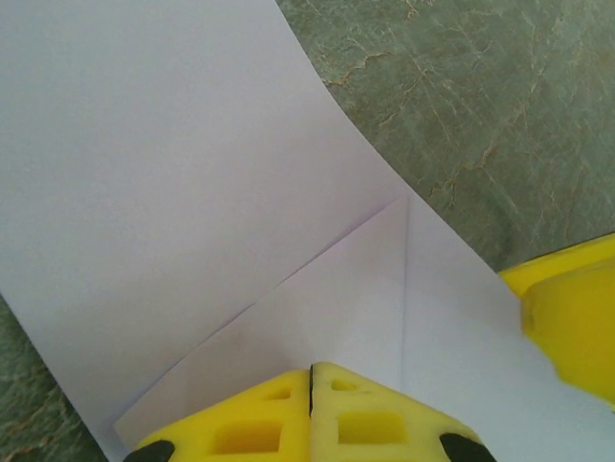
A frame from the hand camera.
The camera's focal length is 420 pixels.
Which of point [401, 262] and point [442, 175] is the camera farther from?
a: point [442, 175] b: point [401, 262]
a
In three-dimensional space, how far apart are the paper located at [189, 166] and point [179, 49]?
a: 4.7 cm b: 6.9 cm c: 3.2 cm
c
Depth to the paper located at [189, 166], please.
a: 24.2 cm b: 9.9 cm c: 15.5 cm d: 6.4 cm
b
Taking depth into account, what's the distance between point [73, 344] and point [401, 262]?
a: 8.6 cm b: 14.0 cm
a
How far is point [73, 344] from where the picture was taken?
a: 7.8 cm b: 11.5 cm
a
